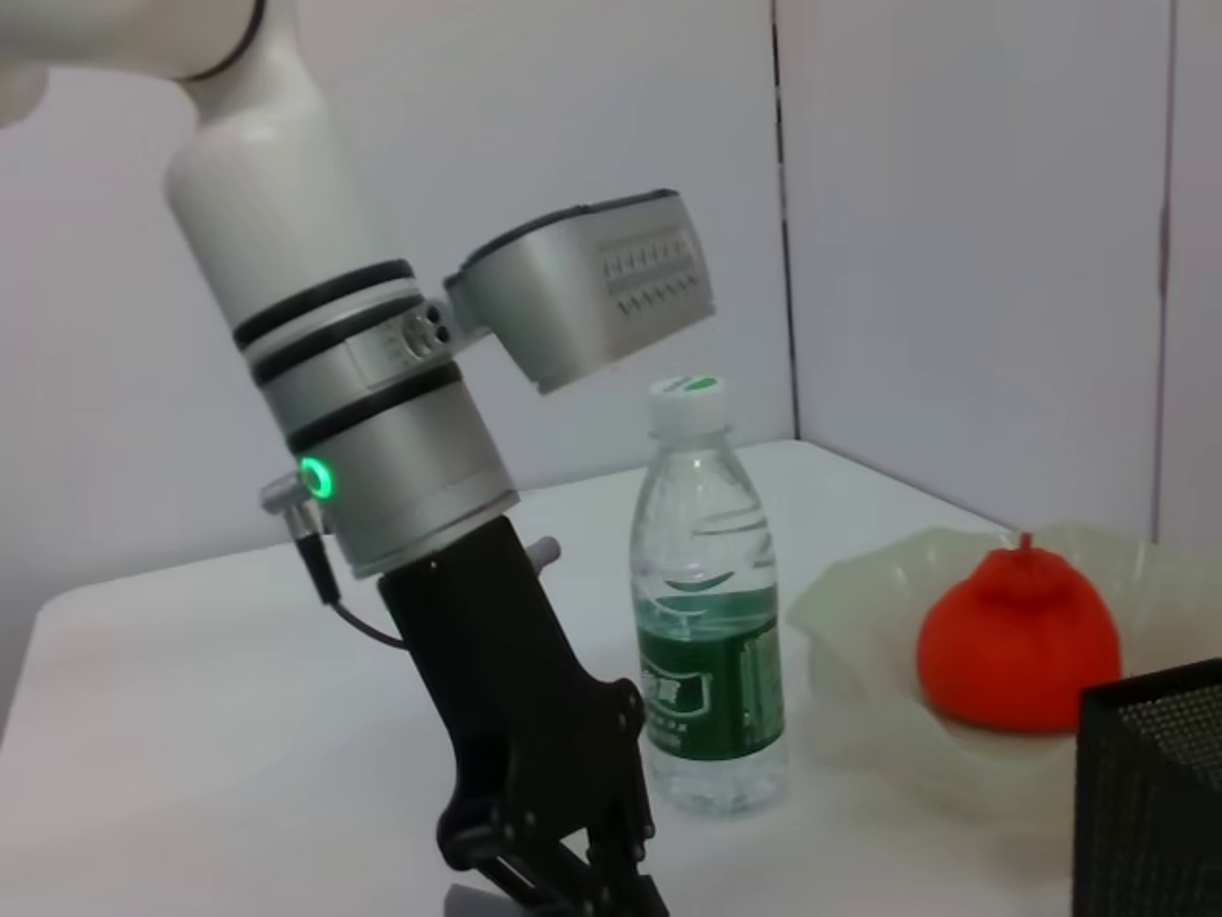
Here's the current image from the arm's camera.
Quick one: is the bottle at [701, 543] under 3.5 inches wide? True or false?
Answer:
True
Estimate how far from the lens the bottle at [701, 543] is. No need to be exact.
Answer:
I'd say 45 centimeters.
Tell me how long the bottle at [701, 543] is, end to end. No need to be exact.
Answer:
Around 18 centimeters long.
